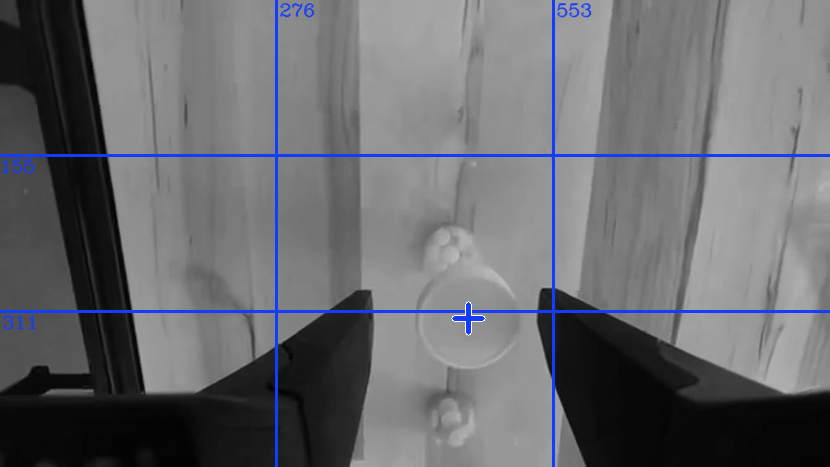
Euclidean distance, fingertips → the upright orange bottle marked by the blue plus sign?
0.4 centimeters
